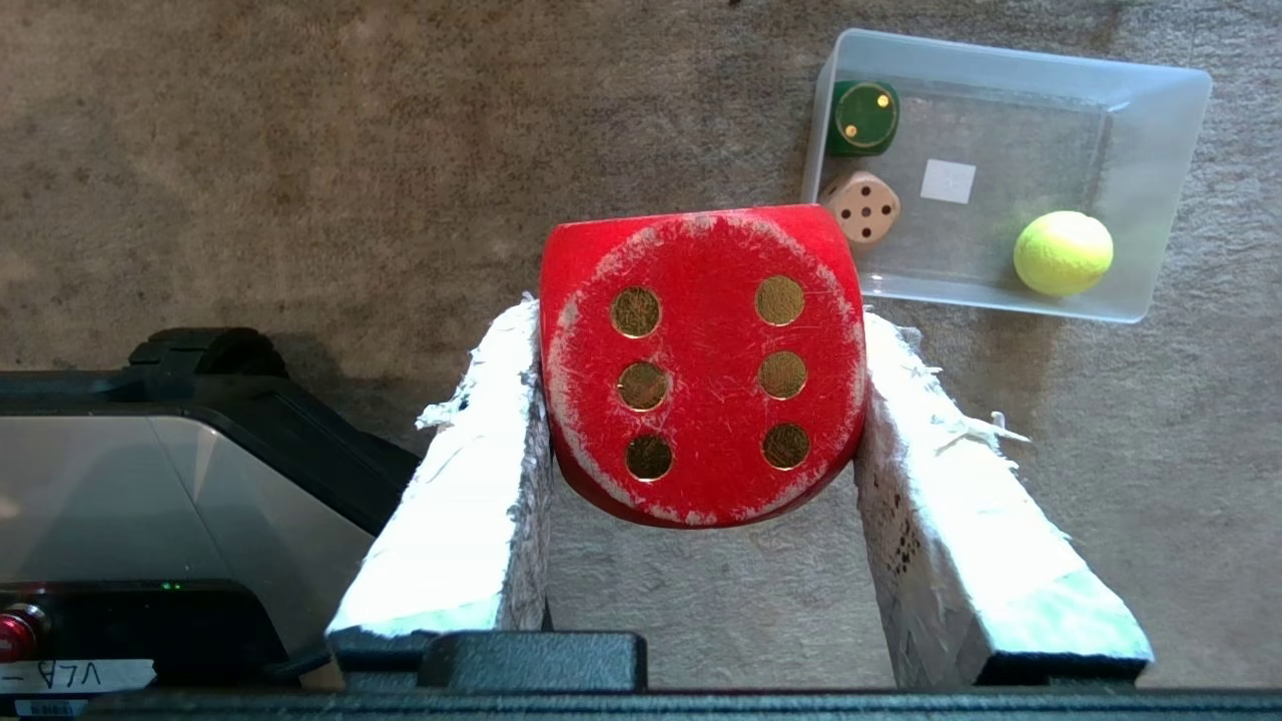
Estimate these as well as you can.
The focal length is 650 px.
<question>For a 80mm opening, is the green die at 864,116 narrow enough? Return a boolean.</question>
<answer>True</answer>
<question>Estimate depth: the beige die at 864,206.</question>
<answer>Around 485mm</answer>
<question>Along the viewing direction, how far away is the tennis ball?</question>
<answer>Around 487mm</answer>
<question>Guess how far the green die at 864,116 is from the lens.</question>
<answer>Around 470mm</answer>
